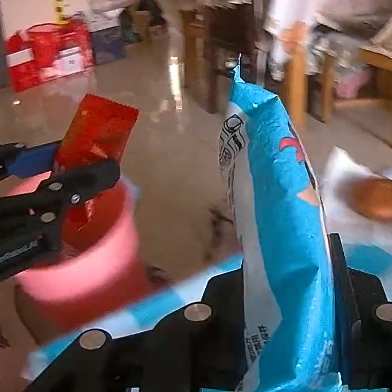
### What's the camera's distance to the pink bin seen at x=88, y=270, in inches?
about 15.4 inches

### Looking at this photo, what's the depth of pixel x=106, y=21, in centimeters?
about 285.4 centimeters

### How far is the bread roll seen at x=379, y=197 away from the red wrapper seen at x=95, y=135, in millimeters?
about 358 millimeters

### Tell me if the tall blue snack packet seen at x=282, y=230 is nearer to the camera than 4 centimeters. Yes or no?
no

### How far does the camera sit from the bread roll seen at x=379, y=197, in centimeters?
about 40.7 centimeters

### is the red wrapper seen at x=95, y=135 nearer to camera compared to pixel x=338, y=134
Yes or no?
yes

